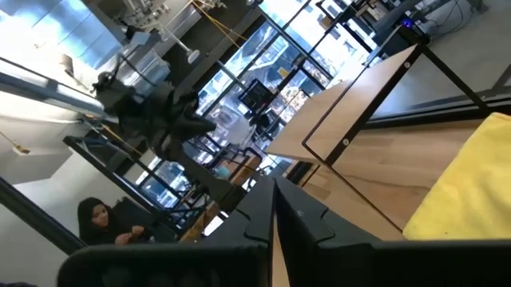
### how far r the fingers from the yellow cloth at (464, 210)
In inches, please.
10.8 in

